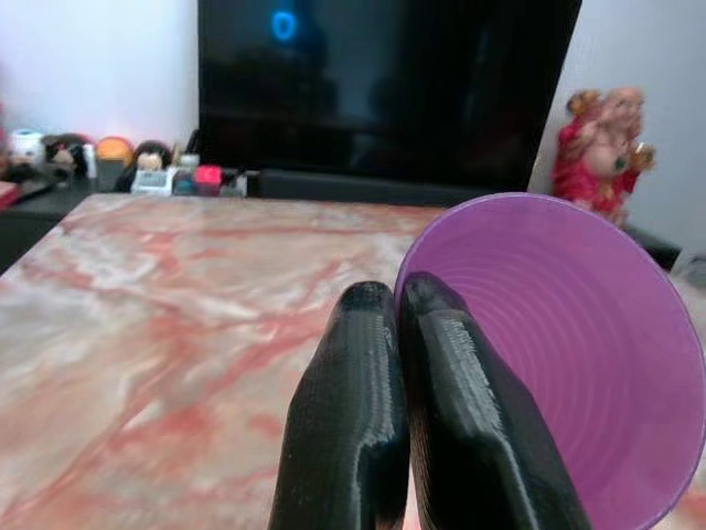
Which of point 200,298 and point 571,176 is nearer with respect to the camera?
point 200,298

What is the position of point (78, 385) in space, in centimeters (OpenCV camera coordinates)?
(-19.1, 8.3, 30.7)

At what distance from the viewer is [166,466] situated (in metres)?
0.26

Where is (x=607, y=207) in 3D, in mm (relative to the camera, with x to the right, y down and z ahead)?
(800, -189, 1395)

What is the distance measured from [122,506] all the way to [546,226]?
0.25 m

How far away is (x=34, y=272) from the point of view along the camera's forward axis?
440 millimetres

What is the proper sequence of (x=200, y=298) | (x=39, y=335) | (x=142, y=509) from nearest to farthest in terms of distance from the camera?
1. (x=142, y=509)
2. (x=39, y=335)
3. (x=200, y=298)

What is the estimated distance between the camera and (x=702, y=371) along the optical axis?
0.10m

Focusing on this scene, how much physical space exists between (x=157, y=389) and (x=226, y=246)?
0.857 feet

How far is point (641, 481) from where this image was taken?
9.2 centimetres

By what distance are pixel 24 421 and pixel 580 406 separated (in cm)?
31.3

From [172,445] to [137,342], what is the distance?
117 millimetres

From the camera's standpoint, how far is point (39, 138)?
1.14 metres

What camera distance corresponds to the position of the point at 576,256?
12.0 centimetres

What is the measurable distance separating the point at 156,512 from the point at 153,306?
0.21m

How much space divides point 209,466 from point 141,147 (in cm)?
116.9

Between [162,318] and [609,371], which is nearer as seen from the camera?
[609,371]

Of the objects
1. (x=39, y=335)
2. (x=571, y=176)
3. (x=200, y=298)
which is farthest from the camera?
(x=571, y=176)

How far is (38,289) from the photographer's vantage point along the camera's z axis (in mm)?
412

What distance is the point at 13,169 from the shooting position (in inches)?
44.10

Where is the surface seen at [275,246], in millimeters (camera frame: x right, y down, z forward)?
(-101, -25, 567)

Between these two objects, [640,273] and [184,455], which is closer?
[640,273]

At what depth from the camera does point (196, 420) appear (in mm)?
292
